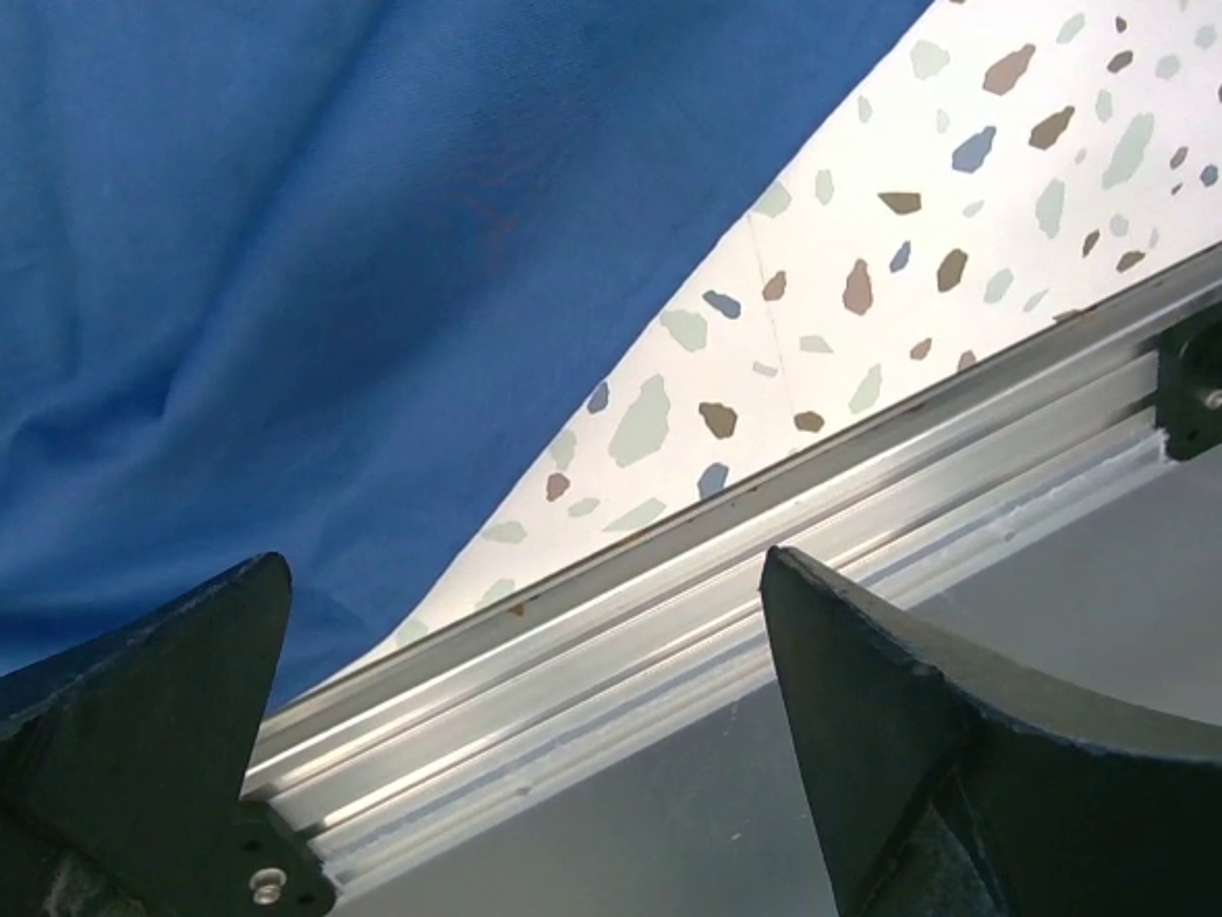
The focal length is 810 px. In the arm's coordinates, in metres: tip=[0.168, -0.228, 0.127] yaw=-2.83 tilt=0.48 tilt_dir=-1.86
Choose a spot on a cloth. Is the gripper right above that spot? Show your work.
Cloth: at (289, 220)
Where the gripper would land: (436, 349)
Error right in the picture ≈ -0.037 m
Error up in the picture ≈ 0.040 m
Picture right, in the arm's axes = (cos(yaw), sin(yaw)) = (cos(-2.83), sin(-2.83)) = (-0.952, -0.307)
Picture up, in the arm's axes = (-sin(yaw), cos(yaw)) = (0.307, -0.952)
Move = error right × picture right + error up × picture up = -0.037 × (-0.952, -0.307) + 0.040 × (0.307, -0.952) = (0.048, -0.027) m
Target = tip + move = (0.168, -0.228) + (0.048, -0.027) = (0.216, -0.255) m
Distance to move = √(0.048² + (-0.027)²) = 0.055 m
Lined up (within 0.02 m)? 0.055 ≥ 0.02, so no
